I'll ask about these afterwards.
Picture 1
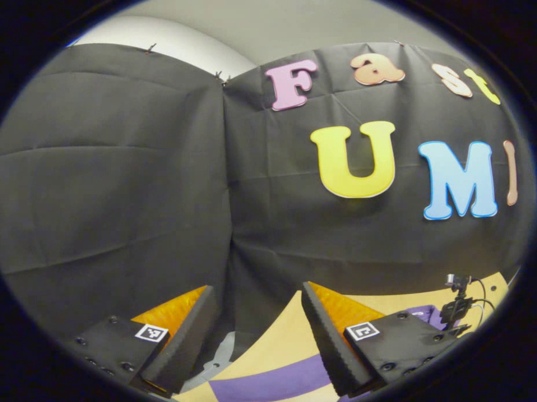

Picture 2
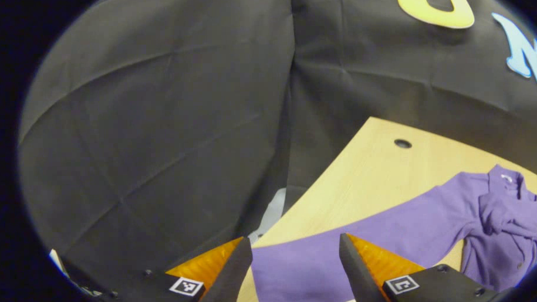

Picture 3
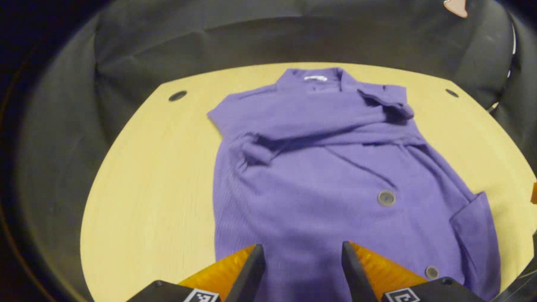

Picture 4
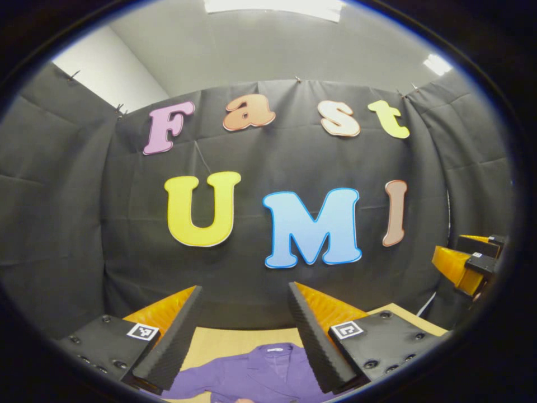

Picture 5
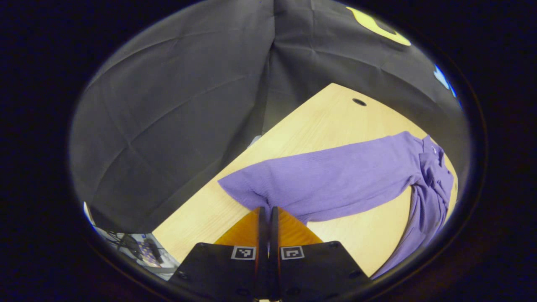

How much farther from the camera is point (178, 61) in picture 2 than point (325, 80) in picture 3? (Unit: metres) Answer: 0.069 m
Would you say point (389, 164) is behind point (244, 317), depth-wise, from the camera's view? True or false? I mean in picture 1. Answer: false
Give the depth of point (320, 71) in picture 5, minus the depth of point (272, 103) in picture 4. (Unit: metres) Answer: -0.225 m
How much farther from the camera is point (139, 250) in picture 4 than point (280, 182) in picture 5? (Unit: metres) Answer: 0.537 m
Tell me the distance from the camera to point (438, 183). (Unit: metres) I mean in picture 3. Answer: 0.182 m
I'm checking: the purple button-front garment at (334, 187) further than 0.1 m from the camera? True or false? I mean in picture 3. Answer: true
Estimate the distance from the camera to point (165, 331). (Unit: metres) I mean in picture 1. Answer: 0.065 m
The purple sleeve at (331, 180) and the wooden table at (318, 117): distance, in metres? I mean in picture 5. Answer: 0.191 m
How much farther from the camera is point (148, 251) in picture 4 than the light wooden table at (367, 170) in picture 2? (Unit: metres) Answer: 0.329 m
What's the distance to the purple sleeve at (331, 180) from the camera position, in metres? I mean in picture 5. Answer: 0.174 m
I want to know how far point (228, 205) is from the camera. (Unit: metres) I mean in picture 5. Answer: 0.157 m
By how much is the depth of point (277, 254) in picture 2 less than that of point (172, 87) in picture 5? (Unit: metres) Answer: 0.137 m
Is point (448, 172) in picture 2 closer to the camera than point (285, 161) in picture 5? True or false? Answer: false
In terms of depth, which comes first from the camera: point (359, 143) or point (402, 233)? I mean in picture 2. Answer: point (402, 233)
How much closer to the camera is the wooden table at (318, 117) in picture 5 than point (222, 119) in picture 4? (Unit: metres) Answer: 0.540 m
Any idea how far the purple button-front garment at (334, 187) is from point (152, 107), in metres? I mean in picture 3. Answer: 0.570 m
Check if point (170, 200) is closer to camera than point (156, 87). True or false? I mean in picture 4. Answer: true
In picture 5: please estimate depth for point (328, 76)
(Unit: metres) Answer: 0.574 m
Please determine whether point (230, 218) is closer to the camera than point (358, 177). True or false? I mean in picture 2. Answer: false
